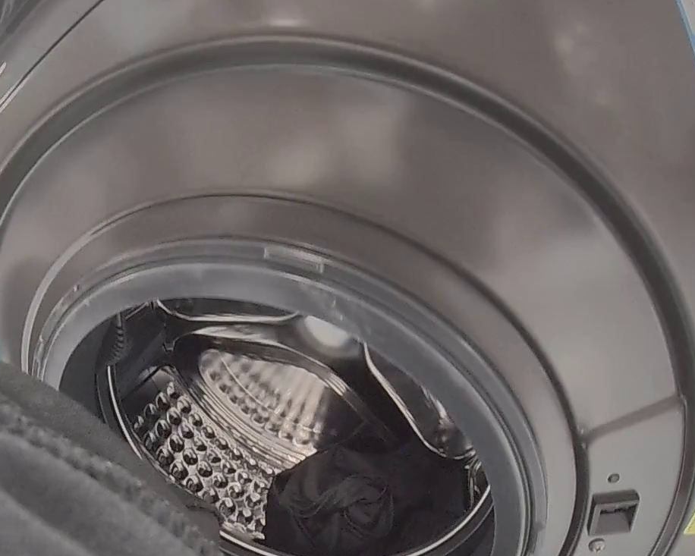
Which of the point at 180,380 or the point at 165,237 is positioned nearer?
the point at 165,237

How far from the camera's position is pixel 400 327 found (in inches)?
5.56

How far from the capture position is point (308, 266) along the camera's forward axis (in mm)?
142

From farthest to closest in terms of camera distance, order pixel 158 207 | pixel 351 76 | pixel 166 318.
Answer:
pixel 166 318 → pixel 158 207 → pixel 351 76

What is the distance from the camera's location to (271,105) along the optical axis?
0.420 feet

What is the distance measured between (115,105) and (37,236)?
0.085m

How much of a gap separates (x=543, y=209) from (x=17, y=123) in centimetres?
19.9

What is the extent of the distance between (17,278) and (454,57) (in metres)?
0.225

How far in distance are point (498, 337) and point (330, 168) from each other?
8.0 centimetres

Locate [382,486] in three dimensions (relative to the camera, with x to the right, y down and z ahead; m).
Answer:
(0.046, 0.204, 0.371)

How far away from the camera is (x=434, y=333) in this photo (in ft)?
0.464

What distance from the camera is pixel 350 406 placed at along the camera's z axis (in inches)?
19.52

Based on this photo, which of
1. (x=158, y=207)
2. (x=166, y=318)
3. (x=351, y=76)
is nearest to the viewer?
(x=351, y=76)

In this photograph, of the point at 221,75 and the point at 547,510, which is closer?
the point at 221,75

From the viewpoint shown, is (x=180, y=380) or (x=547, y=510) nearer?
(x=547, y=510)

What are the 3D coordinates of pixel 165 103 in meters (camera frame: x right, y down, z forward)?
(-0.060, -0.066, 0.131)

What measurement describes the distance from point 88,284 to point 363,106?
0.462ft

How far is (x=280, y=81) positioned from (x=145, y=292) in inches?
3.89

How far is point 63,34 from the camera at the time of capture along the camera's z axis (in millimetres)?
117

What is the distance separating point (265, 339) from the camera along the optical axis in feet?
1.599

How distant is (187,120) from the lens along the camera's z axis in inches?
5.26

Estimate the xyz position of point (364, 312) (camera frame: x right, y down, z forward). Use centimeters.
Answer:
(0.6, 1.2, 14.2)

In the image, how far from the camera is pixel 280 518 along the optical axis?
0.372 meters
